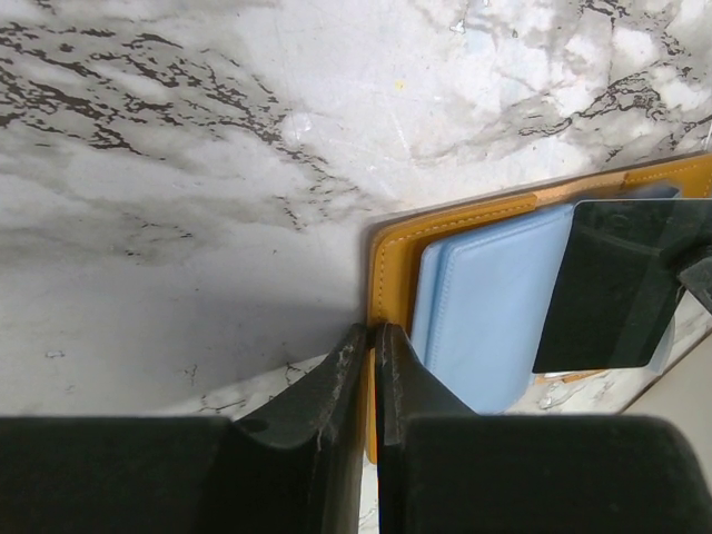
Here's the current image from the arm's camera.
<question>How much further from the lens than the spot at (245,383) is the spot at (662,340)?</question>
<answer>Approximately 4.9 centimeters</answer>
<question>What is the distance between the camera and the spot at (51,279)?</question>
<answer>Approximately 10.3 centimeters</answer>
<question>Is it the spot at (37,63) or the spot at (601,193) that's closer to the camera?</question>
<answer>The spot at (37,63)</answer>
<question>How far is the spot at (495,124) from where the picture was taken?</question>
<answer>Approximately 13.1 centimeters</answer>
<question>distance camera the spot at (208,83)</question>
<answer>Approximately 9.6 centimeters</answer>
